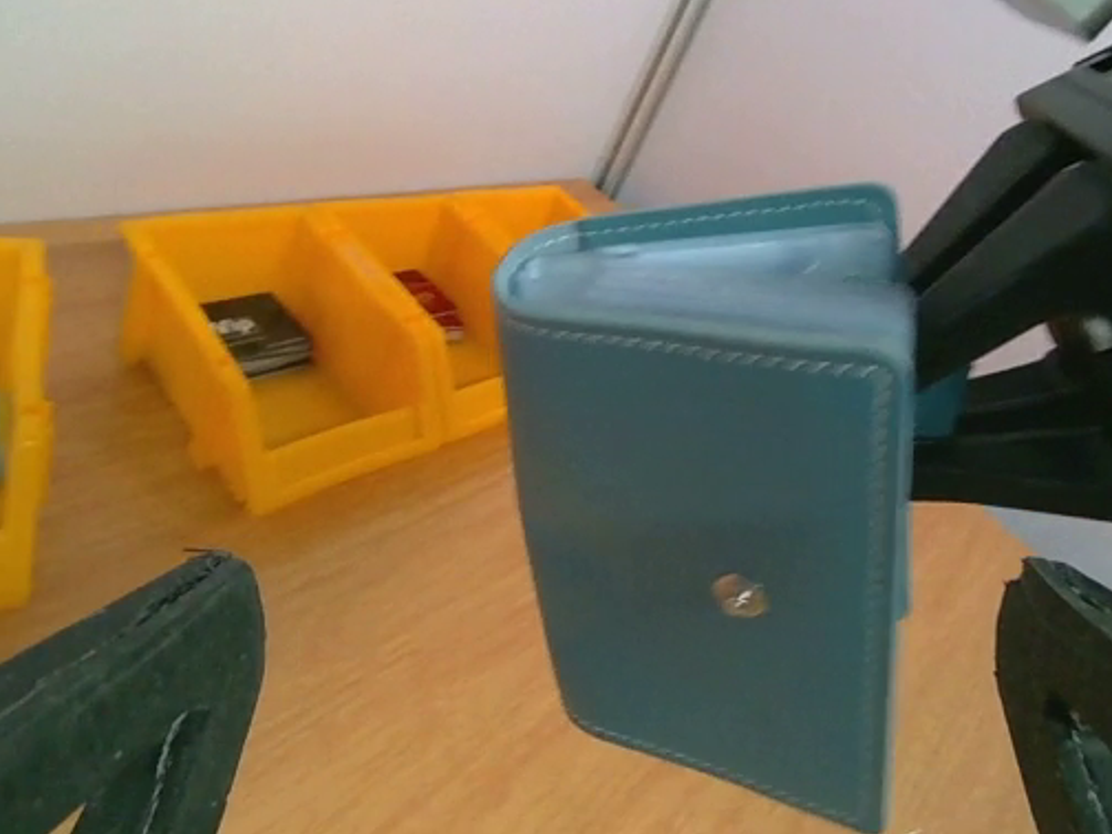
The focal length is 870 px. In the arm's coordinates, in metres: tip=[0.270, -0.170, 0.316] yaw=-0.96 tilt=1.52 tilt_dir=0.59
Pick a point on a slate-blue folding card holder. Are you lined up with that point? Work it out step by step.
Slate-blue folding card holder: at (720, 510)
Going straight down, the gripper lands: below the picture
Error right in the picture ≈ 0.022 m
Error up in the picture ≈ 0.040 m
Picture right, in the arm's axes = (cos(yaw), sin(yaw)) = (cos(-0.96), sin(-0.96)) = (0.574, -0.819)
Picture up, in the arm's axes = (-sin(yaw), cos(yaw)) = (0.819, 0.574)
Move = error right · picture right + error up · picture up = 0.022 · (0.574, -0.819) + 0.040 · (0.819, 0.574) = (0.045, 0.005) m
Target = tip + move = (0.270, -0.170) + (0.045, 0.005) = (0.315, -0.165) m
Distance to move = √(0.045² + 0.005²) = 0.045 m
Lined up (within 0.02 m)? 0.045 ≥ 0.02, so no
